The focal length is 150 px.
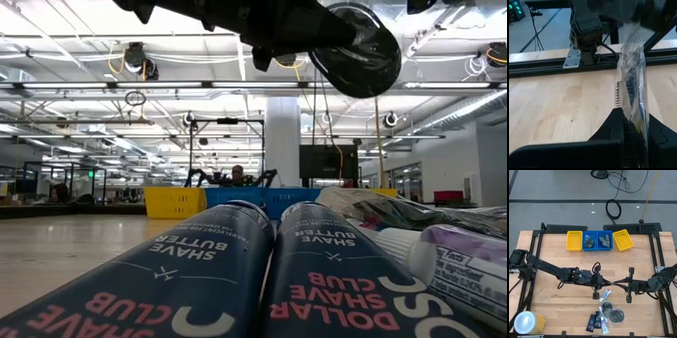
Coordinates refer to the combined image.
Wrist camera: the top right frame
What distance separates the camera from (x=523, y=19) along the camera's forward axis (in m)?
4.514

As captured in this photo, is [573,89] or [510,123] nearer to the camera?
[510,123]

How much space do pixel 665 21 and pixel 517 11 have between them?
15.506ft

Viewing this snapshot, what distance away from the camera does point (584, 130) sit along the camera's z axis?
0.322 meters

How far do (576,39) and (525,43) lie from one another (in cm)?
300.6

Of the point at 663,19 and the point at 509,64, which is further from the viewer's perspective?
the point at 509,64

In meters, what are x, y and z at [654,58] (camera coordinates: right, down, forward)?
(0.201, -0.085, 0.471)

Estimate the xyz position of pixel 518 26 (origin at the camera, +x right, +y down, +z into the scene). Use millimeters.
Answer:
(-1829, -1443, 4083)

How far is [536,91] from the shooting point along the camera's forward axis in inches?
17.89

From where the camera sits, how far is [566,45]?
262.0 cm

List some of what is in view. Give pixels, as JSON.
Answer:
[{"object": "pouch", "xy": [632, 79]}]

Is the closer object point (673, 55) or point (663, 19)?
point (663, 19)

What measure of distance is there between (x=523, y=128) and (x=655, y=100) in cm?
30.8

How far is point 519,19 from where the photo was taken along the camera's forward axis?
4.229 meters

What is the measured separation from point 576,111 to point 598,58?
198 mm

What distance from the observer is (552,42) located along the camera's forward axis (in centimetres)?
279.3

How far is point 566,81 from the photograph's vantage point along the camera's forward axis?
0.470 m

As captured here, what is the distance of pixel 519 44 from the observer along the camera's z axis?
3.101 metres
